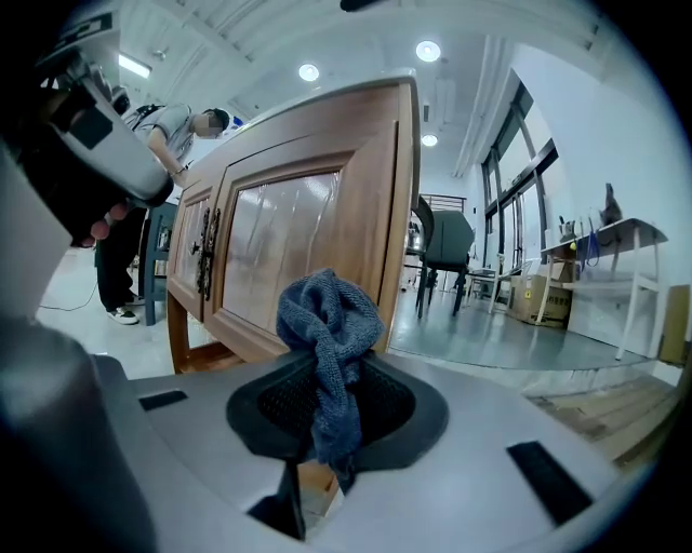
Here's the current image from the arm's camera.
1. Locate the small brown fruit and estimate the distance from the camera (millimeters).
I can't answer that: there isn't a small brown fruit in the photo.
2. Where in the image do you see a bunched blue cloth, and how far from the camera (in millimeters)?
(328,325), 95 mm
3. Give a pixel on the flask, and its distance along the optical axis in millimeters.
I can't see the flask here.
